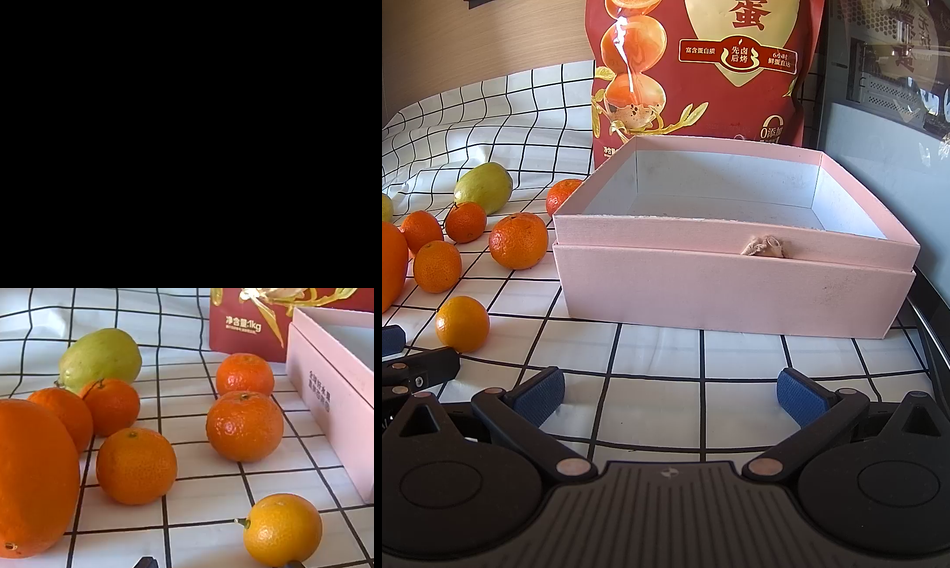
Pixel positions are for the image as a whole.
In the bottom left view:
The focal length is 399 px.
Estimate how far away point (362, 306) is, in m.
0.345
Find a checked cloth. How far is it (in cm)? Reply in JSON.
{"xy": [208, 497], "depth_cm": 21.7}
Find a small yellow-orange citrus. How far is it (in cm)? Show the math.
Location: (282, 530)
Edges: (243, 539), (321, 519)
Size in pixels = sqrt((321 - 243)**2 + (539 - 519)**2) = 81 px
Actual size ~ 3.5 cm
Depth = focal length * actual size / size in pixels = 399 * 3.5 / 81 = 17.2 cm
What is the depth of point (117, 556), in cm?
18.1
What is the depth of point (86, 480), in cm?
22.9
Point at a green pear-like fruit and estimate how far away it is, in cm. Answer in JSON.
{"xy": [100, 358], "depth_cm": 28.3}
